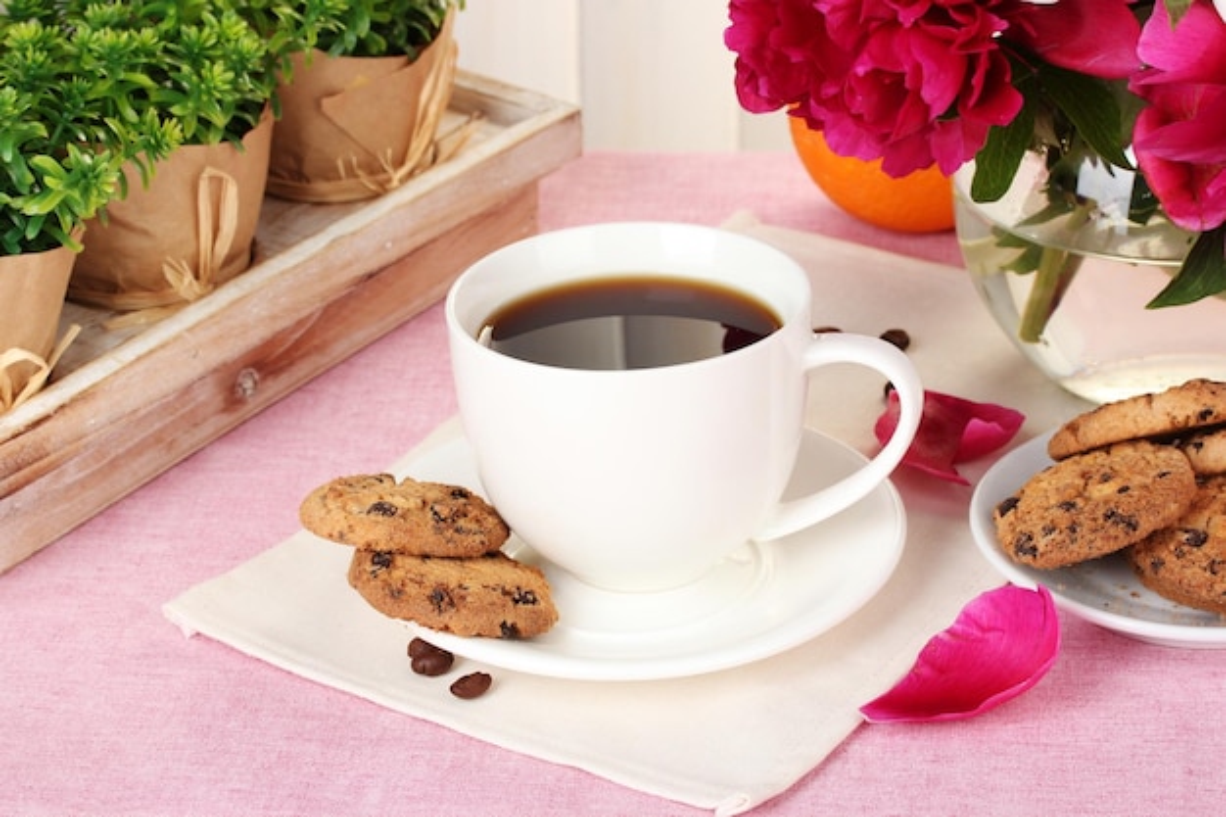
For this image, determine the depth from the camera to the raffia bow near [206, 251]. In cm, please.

82.1

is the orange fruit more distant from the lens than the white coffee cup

Yes.

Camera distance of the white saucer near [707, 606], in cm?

71.7

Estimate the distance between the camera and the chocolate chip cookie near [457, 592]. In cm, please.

68.3

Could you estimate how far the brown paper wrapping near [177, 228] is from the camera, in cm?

81.3

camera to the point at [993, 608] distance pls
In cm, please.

70.4

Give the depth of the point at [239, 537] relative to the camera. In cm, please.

78.0

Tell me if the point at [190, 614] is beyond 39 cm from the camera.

Yes.

